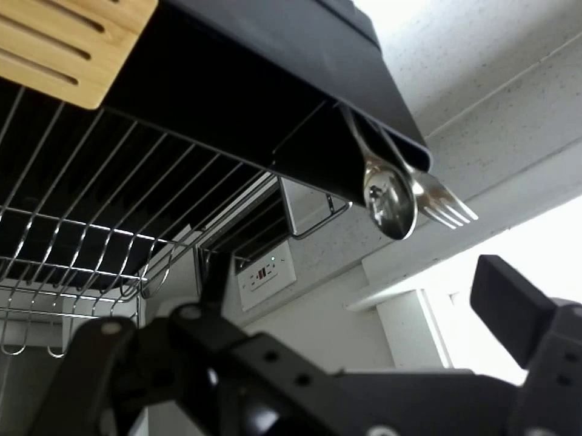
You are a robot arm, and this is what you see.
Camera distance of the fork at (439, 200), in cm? approx. 29.1 centimetres
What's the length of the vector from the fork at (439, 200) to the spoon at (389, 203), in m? approx. 0.032 metres
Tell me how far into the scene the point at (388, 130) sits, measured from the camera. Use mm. approx. 242 millimetres
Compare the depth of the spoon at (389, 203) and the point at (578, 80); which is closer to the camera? the spoon at (389, 203)
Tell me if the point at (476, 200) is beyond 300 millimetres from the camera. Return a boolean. true
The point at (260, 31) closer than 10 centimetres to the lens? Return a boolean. false
